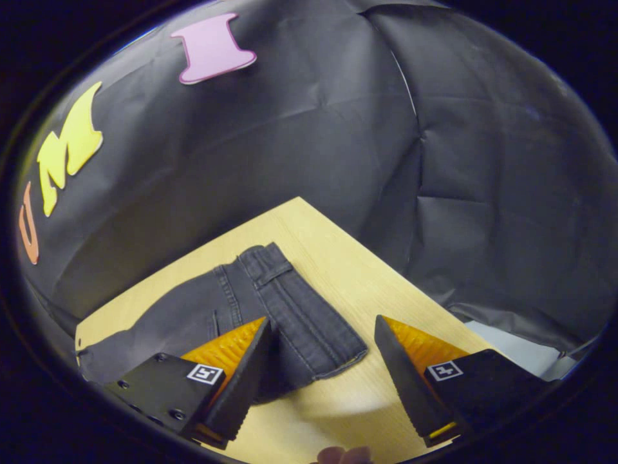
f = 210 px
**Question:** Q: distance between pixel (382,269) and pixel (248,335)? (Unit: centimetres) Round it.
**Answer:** 14 cm.

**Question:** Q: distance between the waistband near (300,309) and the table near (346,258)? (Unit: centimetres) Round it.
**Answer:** 9 cm.

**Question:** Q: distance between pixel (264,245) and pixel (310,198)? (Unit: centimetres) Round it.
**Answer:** 21 cm.

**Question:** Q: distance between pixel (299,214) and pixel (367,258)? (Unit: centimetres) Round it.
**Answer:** 20 cm.

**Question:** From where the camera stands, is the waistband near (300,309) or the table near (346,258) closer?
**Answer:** The waistband.

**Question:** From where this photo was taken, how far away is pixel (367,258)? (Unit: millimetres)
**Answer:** 213 mm.

